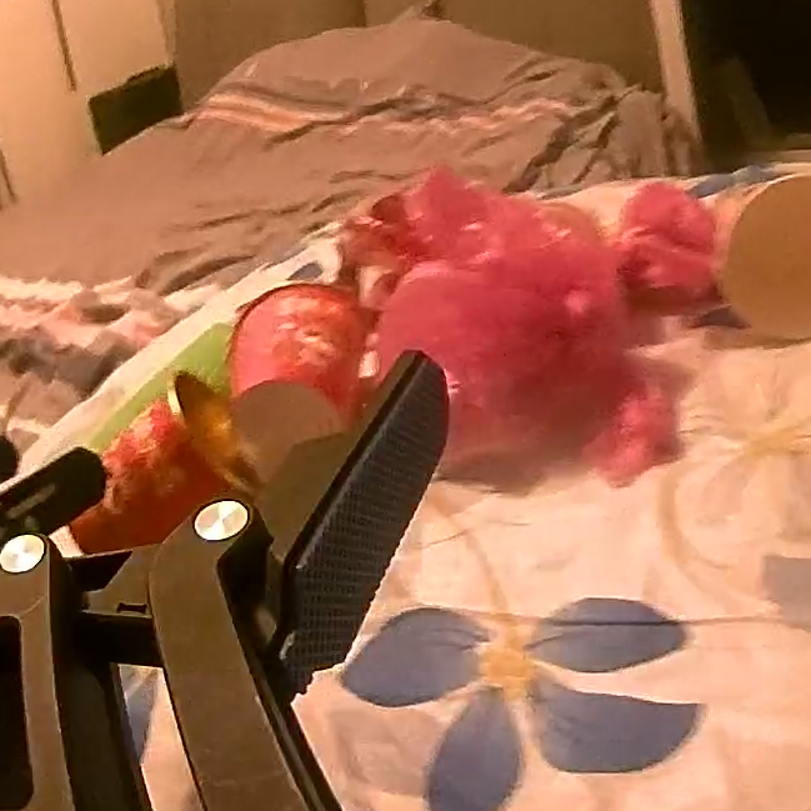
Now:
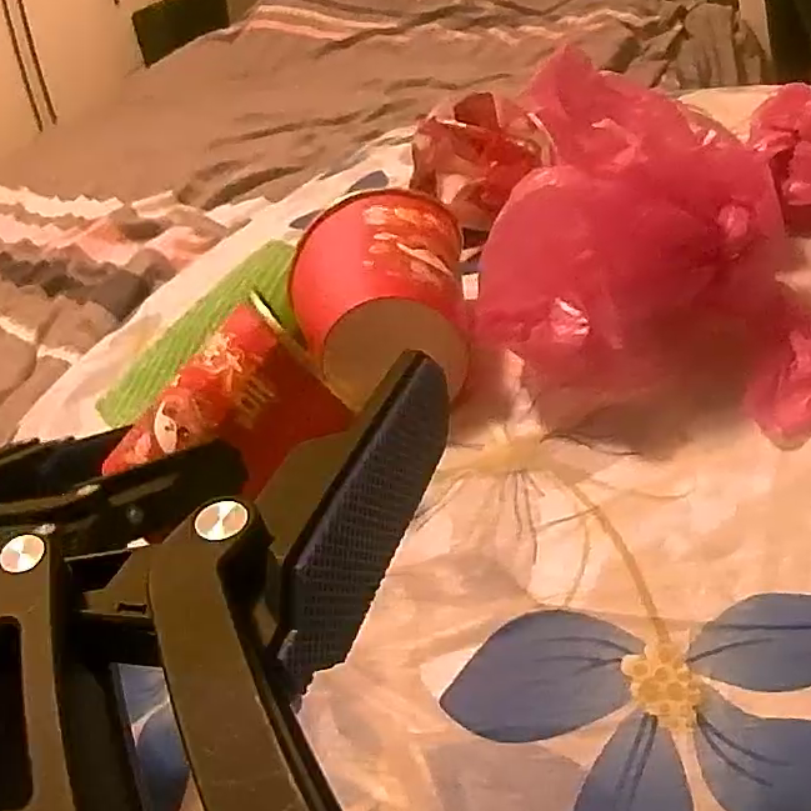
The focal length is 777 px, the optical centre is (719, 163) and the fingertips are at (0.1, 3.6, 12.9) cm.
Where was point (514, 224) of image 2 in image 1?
[397, 310]
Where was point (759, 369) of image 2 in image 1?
[602, 424]
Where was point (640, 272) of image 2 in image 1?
[499, 346]
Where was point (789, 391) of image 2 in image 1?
[622, 442]
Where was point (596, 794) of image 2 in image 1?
[452, 746]
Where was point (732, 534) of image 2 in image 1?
[568, 551]
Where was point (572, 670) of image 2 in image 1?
[440, 653]
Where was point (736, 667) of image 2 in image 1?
[563, 653]
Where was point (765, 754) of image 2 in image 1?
[581, 720]
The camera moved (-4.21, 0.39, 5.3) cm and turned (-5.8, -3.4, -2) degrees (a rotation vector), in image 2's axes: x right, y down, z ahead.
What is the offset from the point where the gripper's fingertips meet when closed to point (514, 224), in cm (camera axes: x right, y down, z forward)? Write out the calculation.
In image 1: (397, 310)
Lens distortion: too large to triangulate
Depth: about 22.3 cm
Right of the camera = (x - centre x) * depth / focal length = (514 - 719) * 22.3 / 777 = -5.9 cm
Down from the camera = (y - centre y) * depth / focal length = (224 - 163) * 22.3 / 777 = 1.8 cm
From the fingertips = (right, down, depth) - fingertips = (-5.9, 1.8, 22.3) - (0.1, 3.6, 12.9) = (-6.0, -1.8, 9.4) cm
Between the fingers? no
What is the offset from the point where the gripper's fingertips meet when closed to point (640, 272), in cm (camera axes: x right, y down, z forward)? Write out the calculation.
In image 1: (499, 346)
Lens distortion: too large to triangulate
Depth: about 22.0 cm
Right of the camera = (x - centre x) * depth / focal length = (640 - 719) * 22.0 / 777 = -2.2 cm
Down from the camera = (y - centre y) * depth / focal length = (272 - 163) * 22.0 / 777 = 3.1 cm
From the fingertips = (right, down, depth) - fingertips = (-2.2, 3.1, 22.0) - (0.1, 3.6, 12.9) = (-2.3, -0.5, 9.1) cm
Between the fingers? no
